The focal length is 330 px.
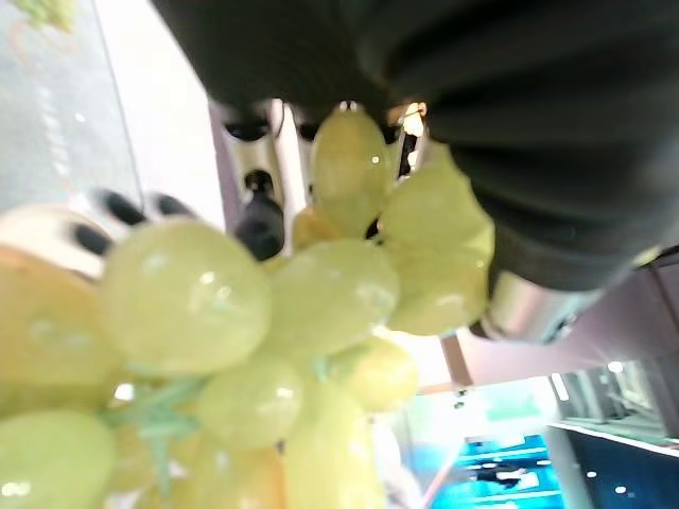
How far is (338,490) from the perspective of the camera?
6.9 centimetres

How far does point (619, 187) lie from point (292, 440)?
0.081m

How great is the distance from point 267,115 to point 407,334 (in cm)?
8.2

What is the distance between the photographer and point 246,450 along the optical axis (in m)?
0.079

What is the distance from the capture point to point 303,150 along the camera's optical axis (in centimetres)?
11.1

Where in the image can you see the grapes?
[266,308]

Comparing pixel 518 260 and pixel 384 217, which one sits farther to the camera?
pixel 384 217

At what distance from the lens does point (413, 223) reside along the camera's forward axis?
0.294 ft

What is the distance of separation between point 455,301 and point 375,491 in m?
0.049

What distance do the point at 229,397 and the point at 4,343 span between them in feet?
0.122

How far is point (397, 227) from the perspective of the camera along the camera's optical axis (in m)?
0.092

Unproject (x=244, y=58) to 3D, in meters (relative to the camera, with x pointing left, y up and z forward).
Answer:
(0.021, 0.045, 0.070)

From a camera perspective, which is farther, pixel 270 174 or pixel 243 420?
pixel 270 174

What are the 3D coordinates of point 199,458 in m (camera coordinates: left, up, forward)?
(0.032, -0.041, 0.074)

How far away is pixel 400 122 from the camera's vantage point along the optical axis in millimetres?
98

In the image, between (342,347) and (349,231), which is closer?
(342,347)

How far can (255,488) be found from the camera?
77 millimetres

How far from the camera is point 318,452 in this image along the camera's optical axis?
0.245ft
